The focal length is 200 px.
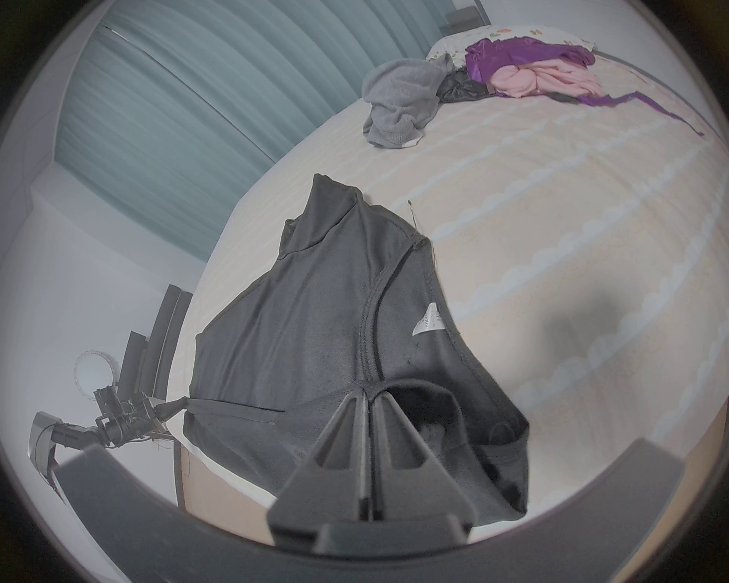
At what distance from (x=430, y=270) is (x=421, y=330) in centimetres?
5.3

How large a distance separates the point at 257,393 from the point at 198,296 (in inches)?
30.93

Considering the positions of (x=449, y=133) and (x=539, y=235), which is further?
(x=449, y=133)

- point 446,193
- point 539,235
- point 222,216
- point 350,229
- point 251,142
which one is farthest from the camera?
point 222,216

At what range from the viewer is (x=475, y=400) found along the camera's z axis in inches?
3.99

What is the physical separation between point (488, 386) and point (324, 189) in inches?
11.26

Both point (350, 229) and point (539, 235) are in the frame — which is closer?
point (539, 235)

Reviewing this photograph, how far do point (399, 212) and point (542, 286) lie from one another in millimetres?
164

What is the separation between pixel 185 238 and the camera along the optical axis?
1.763 meters

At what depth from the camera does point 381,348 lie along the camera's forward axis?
0.519 feet

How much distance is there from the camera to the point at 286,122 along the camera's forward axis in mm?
1061

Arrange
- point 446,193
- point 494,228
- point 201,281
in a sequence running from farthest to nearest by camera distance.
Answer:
point 201,281
point 446,193
point 494,228

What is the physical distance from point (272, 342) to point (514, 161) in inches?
14.38

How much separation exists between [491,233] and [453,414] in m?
0.144

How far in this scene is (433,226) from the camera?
0.186m

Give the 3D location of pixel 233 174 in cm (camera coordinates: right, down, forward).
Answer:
(-109.3, -98.0, 131.7)

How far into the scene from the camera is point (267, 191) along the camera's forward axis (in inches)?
28.47

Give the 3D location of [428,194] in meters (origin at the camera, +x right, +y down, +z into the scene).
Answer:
(0.075, -0.112, 0.208)

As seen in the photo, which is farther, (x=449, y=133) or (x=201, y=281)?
(x=201, y=281)

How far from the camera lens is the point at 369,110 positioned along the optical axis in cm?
52.7

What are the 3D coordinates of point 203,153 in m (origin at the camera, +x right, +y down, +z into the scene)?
(-1.288, -1.101, 1.093)

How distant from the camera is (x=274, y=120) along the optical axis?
1.036m

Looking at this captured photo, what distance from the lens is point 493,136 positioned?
0.188 m
